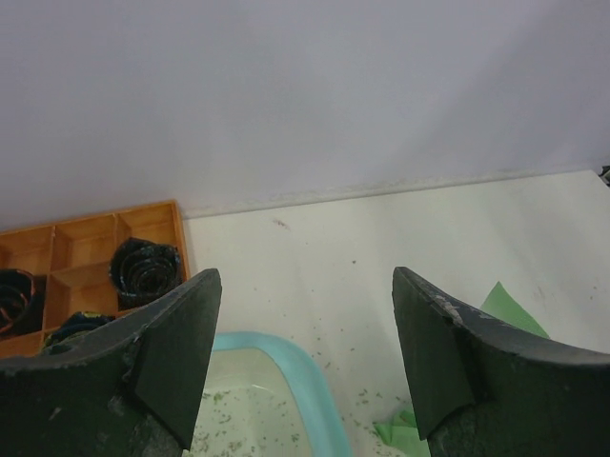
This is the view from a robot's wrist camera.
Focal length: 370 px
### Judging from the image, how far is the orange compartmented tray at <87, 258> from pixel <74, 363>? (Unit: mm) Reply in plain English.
The straight-line distance between the orange compartmented tray at <87, 258> and pixel <74, 363> is 561 millimeters.

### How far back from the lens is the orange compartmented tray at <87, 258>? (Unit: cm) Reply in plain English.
The orange compartmented tray at <87, 258> has a depth from the camera of 54.1 centimeters.

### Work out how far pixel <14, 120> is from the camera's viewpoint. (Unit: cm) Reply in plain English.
The camera sees pixel <14, 120> at a depth of 43.0 centimeters.

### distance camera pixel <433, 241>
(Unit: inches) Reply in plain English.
The camera is separated from pixel <433, 241> by 24.3 inches.

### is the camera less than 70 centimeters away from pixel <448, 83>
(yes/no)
Yes.

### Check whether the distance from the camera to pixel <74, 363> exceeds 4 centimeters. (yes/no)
Yes.

